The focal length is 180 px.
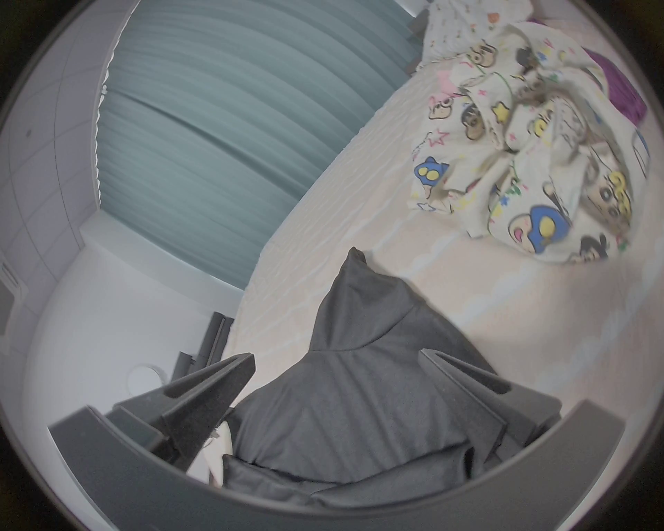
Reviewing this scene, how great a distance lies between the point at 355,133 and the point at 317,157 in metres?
0.34

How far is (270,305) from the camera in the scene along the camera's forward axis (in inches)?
21.75

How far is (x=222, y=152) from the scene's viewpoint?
115.2 centimetres

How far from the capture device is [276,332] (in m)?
0.41

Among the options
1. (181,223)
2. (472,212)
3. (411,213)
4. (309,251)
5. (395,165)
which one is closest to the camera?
(472,212)

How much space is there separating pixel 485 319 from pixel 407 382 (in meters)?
0.08

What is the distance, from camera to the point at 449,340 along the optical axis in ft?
0.40

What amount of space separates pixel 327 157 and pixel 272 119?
0.50m

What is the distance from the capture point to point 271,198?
4.861 ft

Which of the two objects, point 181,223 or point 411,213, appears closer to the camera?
point 411,213

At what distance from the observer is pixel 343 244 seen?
355mm

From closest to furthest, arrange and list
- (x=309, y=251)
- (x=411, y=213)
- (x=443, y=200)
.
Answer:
(x=443, y=200)
(x=411, y=213)
(x=309, y=251)

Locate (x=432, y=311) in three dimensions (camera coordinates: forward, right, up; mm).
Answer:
(144, 89, -41)

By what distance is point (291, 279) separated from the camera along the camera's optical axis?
1.661 ft

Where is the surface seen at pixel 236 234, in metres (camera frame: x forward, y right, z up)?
(1.769, -1.016, 0.328)

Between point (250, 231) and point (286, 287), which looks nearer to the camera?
point (286, 287)

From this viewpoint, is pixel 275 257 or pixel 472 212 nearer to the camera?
pixel 472 212

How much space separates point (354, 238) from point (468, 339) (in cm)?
25.3

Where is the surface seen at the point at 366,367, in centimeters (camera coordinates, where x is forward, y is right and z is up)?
(17.5, 3.7, -10.9)

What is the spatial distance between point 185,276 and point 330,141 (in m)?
2.32

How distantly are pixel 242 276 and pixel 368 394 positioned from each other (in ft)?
8.07

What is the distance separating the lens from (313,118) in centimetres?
105.2

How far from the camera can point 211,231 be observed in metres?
1.71
